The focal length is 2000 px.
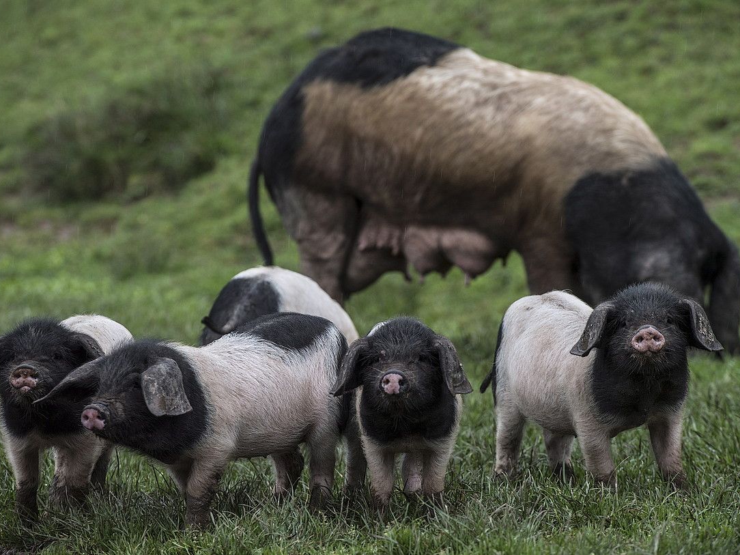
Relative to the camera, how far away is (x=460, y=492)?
27.0ft

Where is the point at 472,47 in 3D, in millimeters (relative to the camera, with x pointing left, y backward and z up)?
(-1624, -31837, 3662)

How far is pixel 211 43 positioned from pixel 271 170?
23689mm

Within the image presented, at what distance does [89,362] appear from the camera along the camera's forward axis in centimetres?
742

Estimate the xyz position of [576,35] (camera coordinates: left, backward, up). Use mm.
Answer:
(-3277, -31753, 3835)

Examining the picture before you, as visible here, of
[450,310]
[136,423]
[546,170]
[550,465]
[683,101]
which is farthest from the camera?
[683,101]

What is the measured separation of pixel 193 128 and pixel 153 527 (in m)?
25.9

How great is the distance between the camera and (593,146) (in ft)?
43.8

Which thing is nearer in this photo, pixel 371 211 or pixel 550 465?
pixel 550 465

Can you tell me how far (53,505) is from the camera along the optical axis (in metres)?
8.09

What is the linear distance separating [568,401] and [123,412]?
195cm

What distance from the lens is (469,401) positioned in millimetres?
11855

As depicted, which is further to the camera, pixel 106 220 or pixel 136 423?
pixel 106 220

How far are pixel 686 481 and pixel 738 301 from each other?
637 centimetres

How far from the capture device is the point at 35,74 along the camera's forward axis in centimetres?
4168

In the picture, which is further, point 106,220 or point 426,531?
point 106,220

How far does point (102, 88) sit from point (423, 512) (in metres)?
29.6

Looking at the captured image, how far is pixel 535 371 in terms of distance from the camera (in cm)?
834

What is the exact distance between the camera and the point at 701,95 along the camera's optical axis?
1095 inches

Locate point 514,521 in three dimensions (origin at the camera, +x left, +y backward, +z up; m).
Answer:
(-0.51, -7.10, -0.87)

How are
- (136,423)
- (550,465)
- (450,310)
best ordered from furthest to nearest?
(450,310) → (550,465) → (136,423)

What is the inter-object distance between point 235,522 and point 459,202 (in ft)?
23.2

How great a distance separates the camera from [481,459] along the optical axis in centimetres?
953
